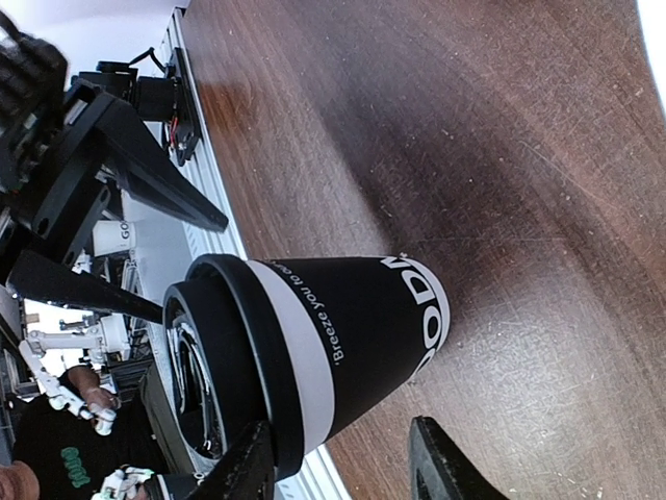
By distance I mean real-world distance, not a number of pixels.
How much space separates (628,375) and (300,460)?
0.445ft

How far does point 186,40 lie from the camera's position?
425 millimetres

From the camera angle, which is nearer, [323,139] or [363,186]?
[363,186]

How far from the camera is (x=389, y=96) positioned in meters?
0.187

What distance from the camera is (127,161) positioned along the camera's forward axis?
5.30 inches

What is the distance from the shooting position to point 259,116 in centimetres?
28.7

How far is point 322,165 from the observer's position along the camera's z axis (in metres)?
0.234

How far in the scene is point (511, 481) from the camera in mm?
148

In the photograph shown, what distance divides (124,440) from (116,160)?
3.311 ft

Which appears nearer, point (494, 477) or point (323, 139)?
point (494, 477)

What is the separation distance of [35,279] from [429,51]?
212 millimetres

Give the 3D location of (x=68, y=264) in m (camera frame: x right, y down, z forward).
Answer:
(-0.142, 0.009, 0.149)

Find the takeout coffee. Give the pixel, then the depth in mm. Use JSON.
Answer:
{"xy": [343, 323], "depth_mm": 115}

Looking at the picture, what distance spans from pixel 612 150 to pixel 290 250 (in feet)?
0.727

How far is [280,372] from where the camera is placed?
0.303 feet

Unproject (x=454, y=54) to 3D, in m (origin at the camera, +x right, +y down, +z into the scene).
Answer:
(0.059, -0.097, 0.154)

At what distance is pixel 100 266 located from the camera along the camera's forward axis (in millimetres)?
2649

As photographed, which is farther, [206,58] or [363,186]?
[206,58]
